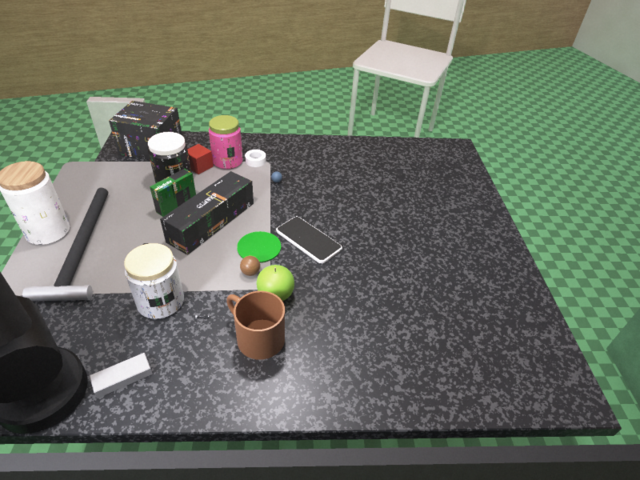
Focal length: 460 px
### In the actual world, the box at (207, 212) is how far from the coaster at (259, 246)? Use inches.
5.0 inches

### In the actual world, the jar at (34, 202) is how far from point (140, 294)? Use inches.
12.1 inches

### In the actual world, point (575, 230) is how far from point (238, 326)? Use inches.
78.5 inches

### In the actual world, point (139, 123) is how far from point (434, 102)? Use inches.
78.7 inches

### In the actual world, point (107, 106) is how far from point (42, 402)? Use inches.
70.6 inches

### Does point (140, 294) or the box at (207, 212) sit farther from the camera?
The box at (207, 212), it's more distant.

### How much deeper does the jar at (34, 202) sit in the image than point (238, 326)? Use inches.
About 5.5 inches.

